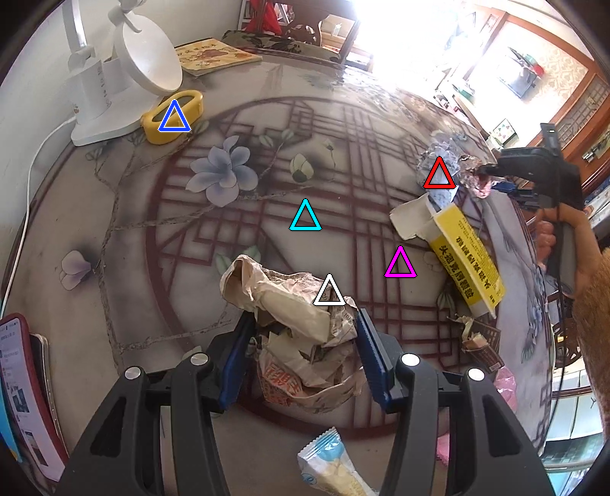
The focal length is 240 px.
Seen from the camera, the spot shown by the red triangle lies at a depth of 23.0 centimetres.
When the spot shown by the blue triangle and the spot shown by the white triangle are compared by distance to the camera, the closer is the spot shown by the white triangle.
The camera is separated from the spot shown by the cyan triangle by 20.6 centimetres.
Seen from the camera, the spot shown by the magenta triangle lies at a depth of 21.0 centimetres.
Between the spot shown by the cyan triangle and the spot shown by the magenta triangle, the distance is 10.0 centimetres.
